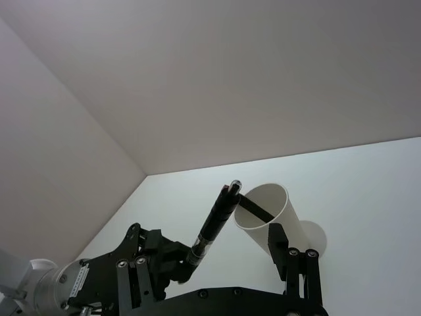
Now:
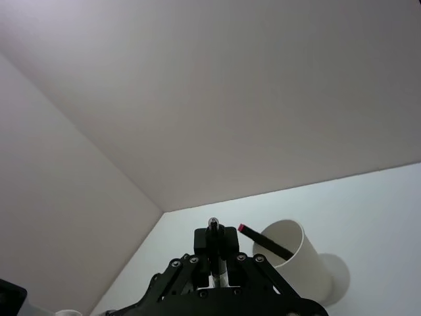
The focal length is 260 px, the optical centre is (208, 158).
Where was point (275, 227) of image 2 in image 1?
[260, 190]
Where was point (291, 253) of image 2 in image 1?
[272, 216]
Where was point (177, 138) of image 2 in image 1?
[165, 97]
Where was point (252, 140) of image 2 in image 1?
[243, 104]
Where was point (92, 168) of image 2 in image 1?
[73, 124]
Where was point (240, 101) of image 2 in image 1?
[235, 61]
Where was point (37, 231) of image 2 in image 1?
[13, 184]
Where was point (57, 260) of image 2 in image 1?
[34, 214]
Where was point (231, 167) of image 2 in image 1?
[219, 132]
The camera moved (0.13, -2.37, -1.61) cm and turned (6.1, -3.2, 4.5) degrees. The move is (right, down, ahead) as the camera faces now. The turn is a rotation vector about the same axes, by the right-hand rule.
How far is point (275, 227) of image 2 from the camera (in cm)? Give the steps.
In image 1: (260, 190)
Lens distortion: small
With the camera's turn undone = (260, 190) rotated by (-6.1, 3.2, -4.5) degrees = (280, 214)
Shift in y = 214 - 227 = -13 px
Pixels from centre = 214 - 158 = 56 px
Depth = (focal length × move down - pixels from centre × move ahead) / shift = (260 × (-2.37) - 56 × (-1.61)) / (-13) = (-616.2 - (-90.16)) / (-13) = -526.04 / (-13) = 40.5 cm
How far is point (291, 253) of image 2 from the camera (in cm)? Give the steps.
In image 1: (272, 216)
Lens distortion: small
With the camera's turn undone = (272, 216) rotated by (-6.1, 3.2, -4.5) degrees = (295, 241)
Shift in y = 241 - 253 = -12 px
Pixels from centre = 241 - 158 = 83 px
Depth = (focal length × move down - pixels from centre × move ahead) / shift = (260 × (-2.37) - 83 × (-1.61)) / (-12) = (-616.2 - (-133.63)) / (-12) = -482.57 / (-12) = 40.2 cm
